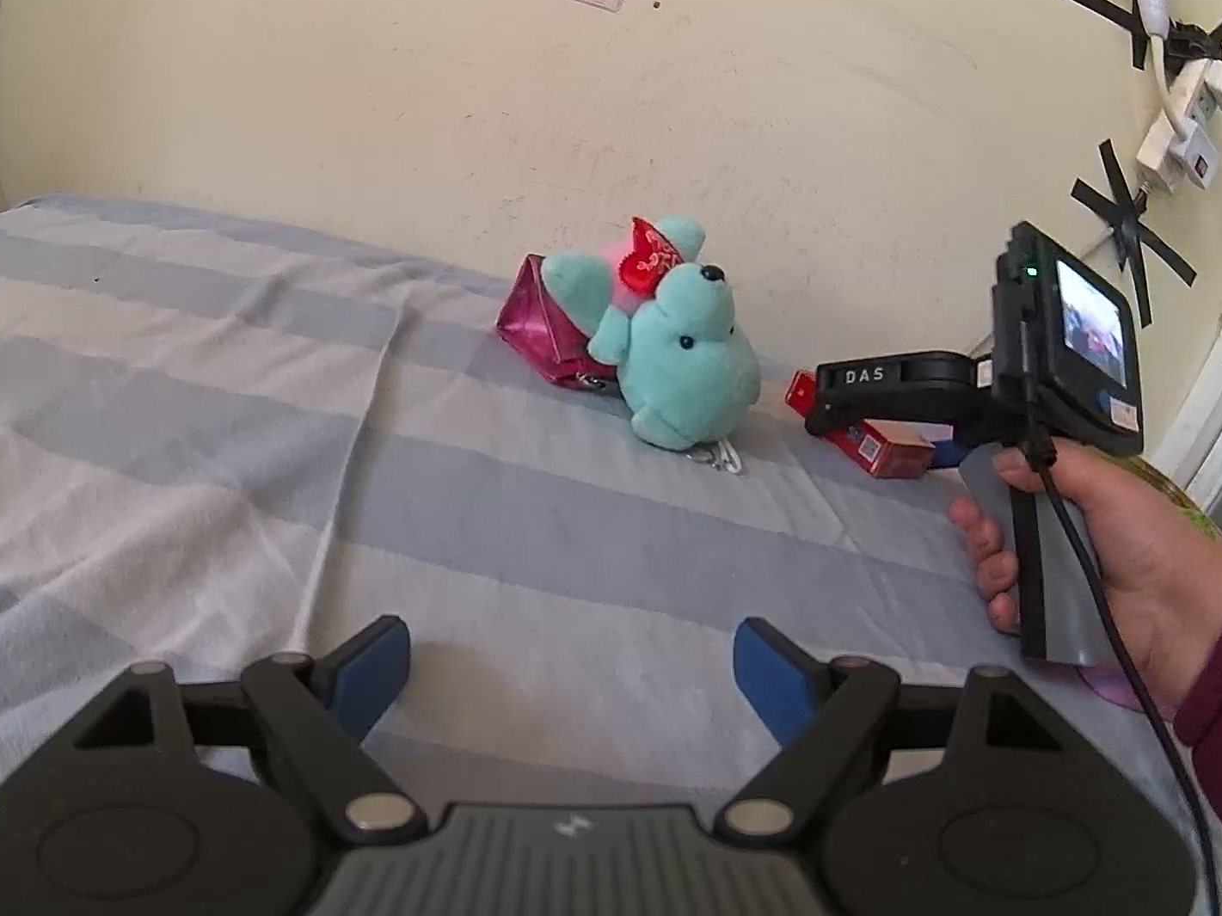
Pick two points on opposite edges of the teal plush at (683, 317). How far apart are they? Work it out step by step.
Real size ≈ 6.2 cm
Edge pixels: (609, 363), (730, 289)
Size in pixels = √((730 − 609)² + (363 − 289)²) = 142 px
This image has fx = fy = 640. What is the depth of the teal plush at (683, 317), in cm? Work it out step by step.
Distance from the camera = focal length × real size ÷ size in pixels = 640 × 6.2 ÷ 142 = 27.9 cm
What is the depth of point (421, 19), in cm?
33.3
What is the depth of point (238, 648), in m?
0.14
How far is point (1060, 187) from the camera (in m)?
0.38
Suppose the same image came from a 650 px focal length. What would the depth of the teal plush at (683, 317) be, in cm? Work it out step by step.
Distance from the camera = focal length × real size ÷ size in pixels = 650 × 6.2 ÷ 142 = 28.4 cm
